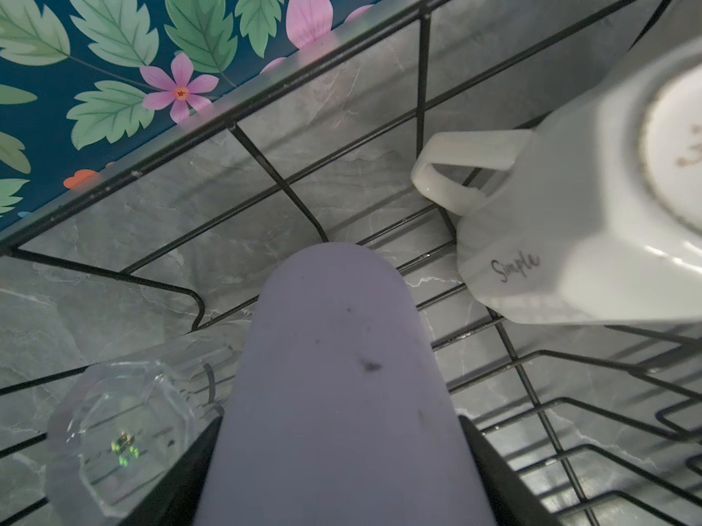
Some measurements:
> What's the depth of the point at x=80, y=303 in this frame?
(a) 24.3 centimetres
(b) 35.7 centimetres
(a)
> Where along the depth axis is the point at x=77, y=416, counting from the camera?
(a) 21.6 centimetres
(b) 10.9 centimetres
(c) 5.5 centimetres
(b)
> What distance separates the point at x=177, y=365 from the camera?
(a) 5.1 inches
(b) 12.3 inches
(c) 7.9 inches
(a)
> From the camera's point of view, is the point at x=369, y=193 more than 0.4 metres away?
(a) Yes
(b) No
(b)
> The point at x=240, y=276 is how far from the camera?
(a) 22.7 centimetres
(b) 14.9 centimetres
(a)
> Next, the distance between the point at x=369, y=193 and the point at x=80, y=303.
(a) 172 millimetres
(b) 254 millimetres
(b)
